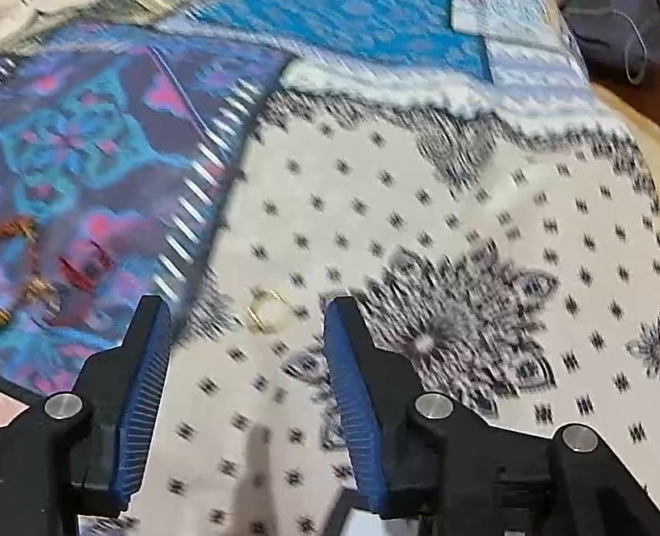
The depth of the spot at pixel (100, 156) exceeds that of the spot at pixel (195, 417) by 52 millimetres.
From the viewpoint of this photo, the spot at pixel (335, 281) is 227 millimetres away.
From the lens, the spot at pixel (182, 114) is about 257 millimetres away.
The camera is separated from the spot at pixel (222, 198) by 238 millimetres.
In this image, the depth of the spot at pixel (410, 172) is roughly 243 millimetres.
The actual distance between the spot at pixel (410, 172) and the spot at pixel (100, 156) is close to 164 millimetres.
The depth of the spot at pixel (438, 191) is 240 millimetres.
